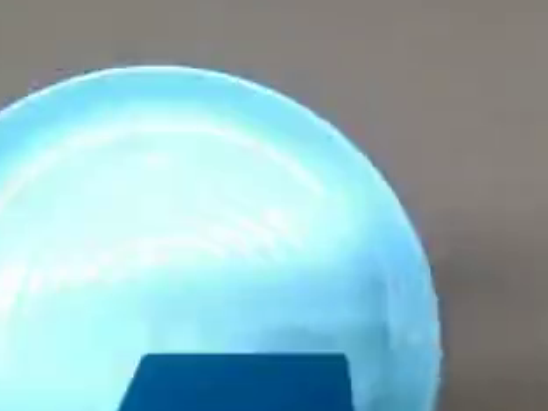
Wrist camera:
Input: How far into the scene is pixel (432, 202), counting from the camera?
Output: 25 centimeters
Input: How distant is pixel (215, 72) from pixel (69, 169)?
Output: 6 centimeters
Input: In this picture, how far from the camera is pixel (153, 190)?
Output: 24 centimeters
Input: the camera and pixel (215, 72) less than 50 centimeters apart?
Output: yes
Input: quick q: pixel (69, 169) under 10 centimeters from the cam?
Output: no
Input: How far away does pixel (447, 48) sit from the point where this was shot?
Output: 25 centimeters
